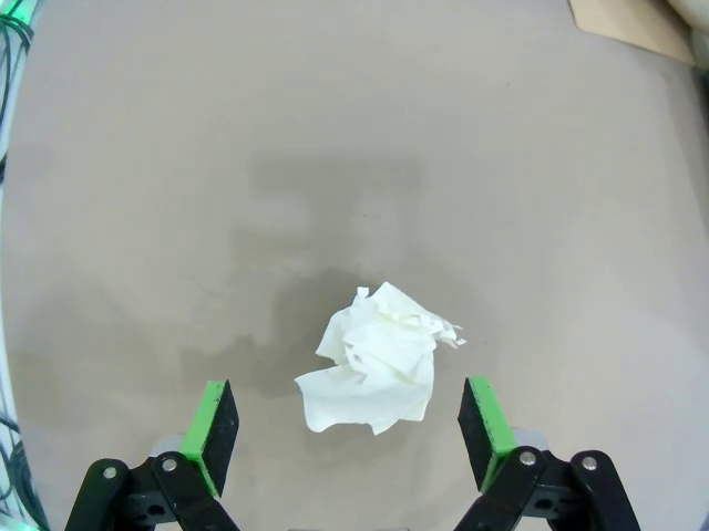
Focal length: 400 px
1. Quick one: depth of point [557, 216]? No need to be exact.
19 cm
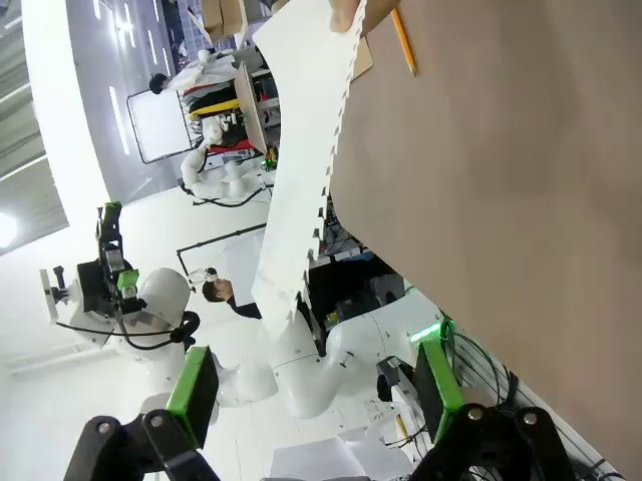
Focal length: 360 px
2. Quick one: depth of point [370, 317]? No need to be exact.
79 cm
